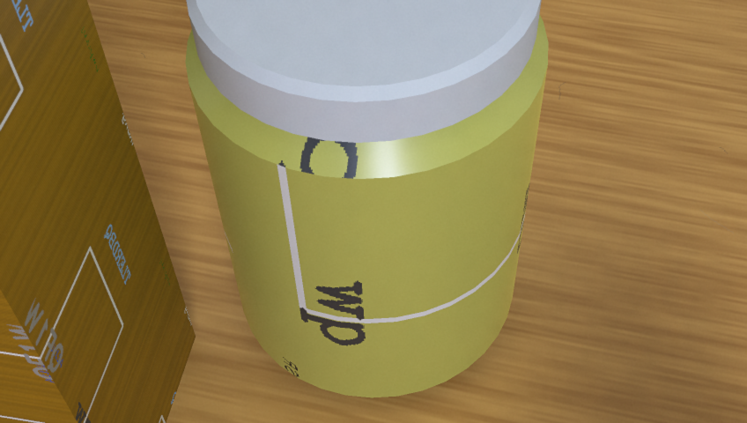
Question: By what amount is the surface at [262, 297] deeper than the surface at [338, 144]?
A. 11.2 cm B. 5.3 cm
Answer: B

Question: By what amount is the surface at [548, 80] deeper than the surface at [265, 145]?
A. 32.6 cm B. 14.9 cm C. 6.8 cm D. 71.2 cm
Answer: B

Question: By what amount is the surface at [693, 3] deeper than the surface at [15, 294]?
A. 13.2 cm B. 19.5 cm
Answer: B

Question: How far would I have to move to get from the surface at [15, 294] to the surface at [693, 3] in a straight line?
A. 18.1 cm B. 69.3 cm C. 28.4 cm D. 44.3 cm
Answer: C

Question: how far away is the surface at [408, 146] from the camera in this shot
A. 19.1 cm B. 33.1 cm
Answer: A

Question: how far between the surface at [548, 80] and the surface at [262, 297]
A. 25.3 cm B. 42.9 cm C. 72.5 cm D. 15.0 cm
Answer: D

